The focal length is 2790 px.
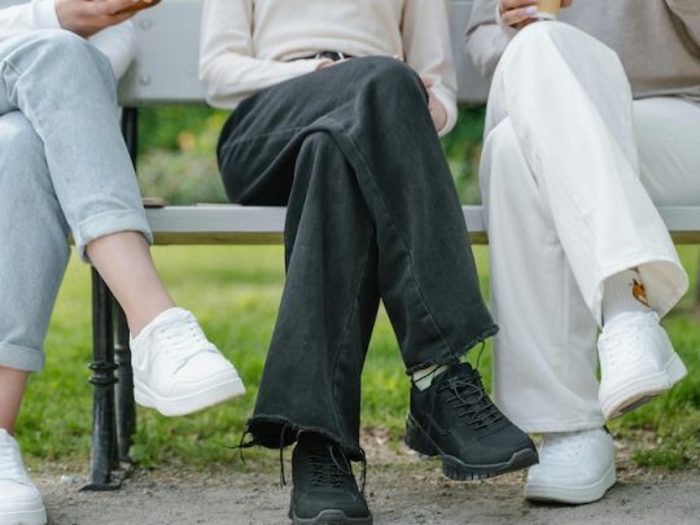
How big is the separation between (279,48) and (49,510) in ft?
4.73

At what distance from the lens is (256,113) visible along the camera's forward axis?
6260mm

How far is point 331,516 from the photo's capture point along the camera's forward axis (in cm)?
518

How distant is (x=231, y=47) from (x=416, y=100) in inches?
55.2

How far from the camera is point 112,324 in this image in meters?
6.86

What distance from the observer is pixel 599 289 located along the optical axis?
5378 mm

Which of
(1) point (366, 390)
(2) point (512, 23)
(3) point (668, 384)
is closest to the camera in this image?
(3) point (668, 384)

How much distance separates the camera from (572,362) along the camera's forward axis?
5863mm

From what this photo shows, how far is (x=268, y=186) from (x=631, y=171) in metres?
0.99

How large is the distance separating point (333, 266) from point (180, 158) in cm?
1580

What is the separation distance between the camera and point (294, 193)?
18.4 ft

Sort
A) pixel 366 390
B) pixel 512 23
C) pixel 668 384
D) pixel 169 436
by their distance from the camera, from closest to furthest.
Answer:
1. pixel 668 384
2. pixel 512 23
3. pixel 169 436
4. pixel 366 390

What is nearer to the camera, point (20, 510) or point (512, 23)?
point (20, 510)

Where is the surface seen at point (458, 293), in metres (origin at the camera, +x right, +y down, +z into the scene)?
(0.21, 0.06, 5.38)

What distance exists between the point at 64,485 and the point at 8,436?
1.23 meters

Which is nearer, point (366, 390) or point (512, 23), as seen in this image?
point (512, 23)

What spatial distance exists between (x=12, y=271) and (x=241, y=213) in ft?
2.59

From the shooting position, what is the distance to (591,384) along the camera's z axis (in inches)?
232

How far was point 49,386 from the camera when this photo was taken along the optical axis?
9782mm

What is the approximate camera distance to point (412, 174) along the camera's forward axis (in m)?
5.40

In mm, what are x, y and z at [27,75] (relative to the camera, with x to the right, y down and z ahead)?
(-650, -377, 5633)

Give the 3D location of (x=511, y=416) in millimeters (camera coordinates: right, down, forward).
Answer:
(340, 325, 5889)

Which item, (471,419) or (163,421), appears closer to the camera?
(471,419)
